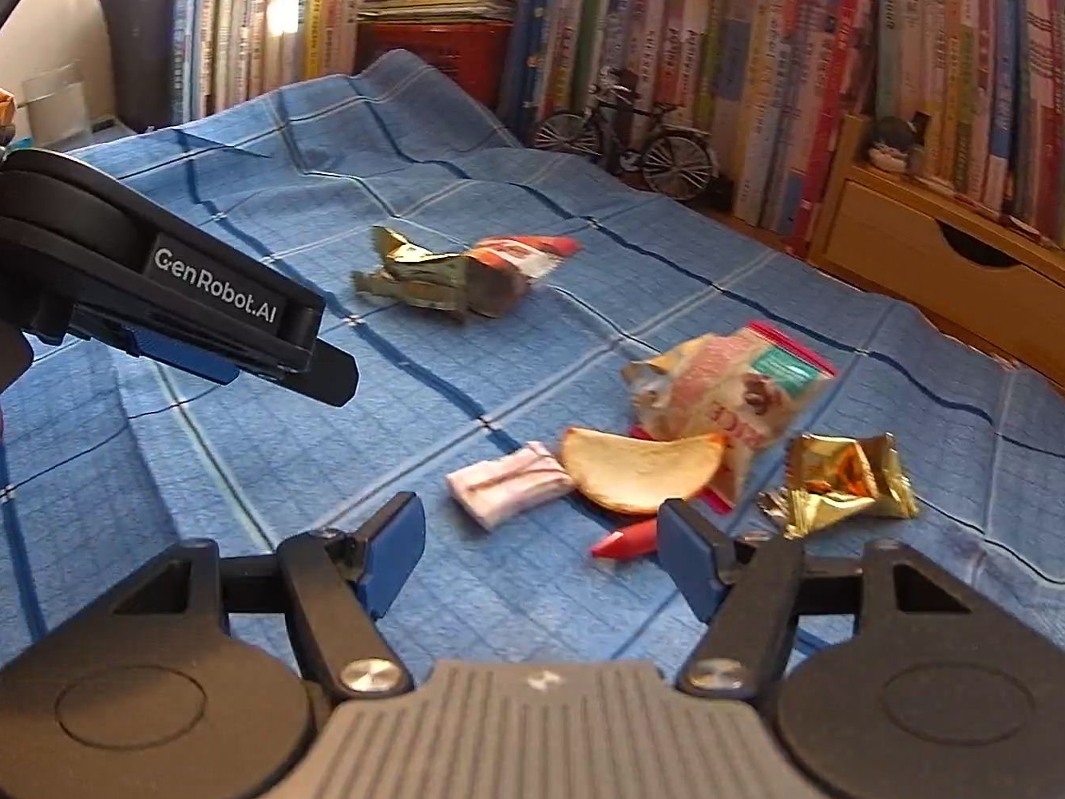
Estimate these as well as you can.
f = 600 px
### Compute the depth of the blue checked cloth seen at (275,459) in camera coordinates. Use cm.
23 cm

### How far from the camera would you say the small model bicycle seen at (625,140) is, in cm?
55 cm

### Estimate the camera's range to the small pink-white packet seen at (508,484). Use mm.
225 mm

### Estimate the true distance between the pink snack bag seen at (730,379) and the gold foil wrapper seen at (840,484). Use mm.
64 mm

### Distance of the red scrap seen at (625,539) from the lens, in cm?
21 cm

